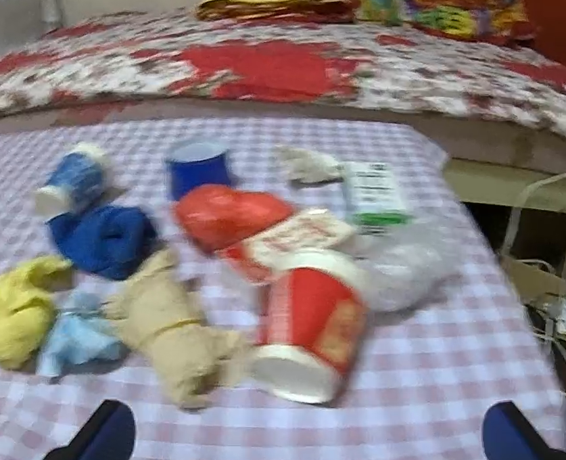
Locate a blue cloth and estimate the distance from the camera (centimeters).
(104,241), 32.7 centimetres
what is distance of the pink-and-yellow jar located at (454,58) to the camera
Pink-and-yellow jar not visible
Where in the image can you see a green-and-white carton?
(374,194)
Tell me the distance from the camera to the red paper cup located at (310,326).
Around 23.6 centimetres
